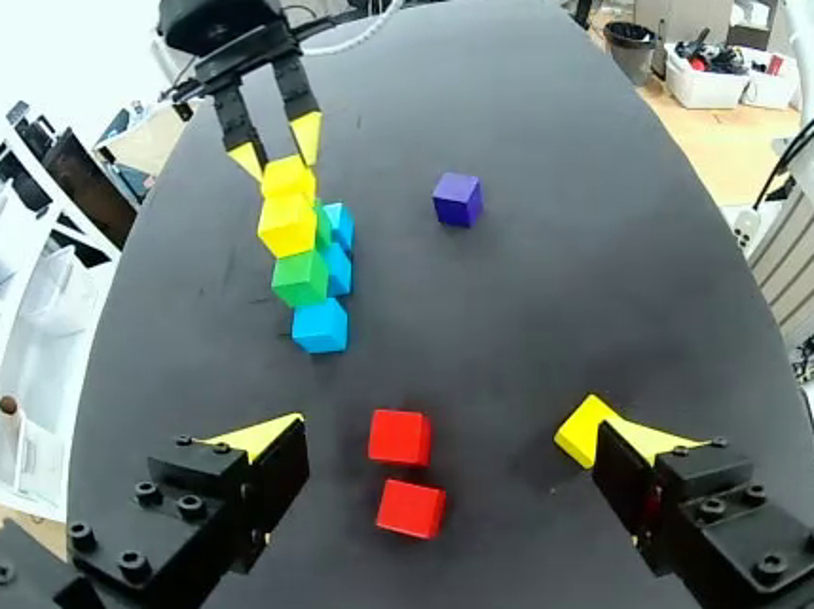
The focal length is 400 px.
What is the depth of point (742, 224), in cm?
51.7
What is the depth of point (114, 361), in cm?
30.9
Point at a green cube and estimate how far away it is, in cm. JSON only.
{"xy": [302, 276], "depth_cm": 25.2}
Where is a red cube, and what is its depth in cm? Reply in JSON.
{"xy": [412, 509], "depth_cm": 19.2}
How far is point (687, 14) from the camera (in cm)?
135.1
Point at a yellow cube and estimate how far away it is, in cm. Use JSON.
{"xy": [289, 219], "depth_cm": 24.3}
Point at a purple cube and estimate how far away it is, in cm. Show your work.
Pixel: (458, 192)
Edge pixels: (457, 175), (457, 224)
Span in pixels = 224 - 175 = 49 px
Physical span ≈ 4.1 cm
Depth = focal length * physical span / span in pixels = 400 * 4.1 / 49 = 33.5 cm
